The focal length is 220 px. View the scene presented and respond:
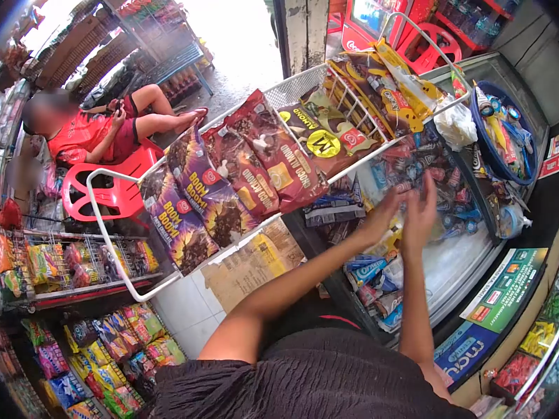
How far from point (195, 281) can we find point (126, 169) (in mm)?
867

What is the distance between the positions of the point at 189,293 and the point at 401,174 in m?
1.532

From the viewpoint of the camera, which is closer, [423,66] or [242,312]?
[242,312]

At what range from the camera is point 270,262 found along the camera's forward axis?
129.9 cm

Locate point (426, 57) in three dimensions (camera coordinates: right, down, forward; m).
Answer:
(1.005, -1.063, 0.942)

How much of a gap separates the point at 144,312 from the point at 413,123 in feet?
5.289

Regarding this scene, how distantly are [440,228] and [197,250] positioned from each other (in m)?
0.874

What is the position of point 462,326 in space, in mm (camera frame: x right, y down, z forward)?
(455, 292, 324)

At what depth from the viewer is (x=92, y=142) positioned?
87.6cm

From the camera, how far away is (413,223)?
0.296m

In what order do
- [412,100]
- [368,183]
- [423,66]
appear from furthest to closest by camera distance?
[423,66]
[368,183]
[412,100]

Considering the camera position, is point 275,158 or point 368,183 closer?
point 275,158

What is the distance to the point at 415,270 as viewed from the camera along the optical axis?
0.285 metres

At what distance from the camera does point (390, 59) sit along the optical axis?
0.821 feet

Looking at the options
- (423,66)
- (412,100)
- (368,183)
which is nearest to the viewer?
(412,100)

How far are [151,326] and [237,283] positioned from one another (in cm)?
68.0

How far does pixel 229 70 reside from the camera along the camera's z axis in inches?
64.29

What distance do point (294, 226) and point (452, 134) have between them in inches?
20.11

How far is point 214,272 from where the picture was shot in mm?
1349

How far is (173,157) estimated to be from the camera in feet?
0.893

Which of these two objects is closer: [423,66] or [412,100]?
[412,100]

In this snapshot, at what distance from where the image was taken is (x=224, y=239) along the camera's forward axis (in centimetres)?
28.1

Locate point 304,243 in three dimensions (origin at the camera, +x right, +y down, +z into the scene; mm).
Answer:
(58, 79, 494)
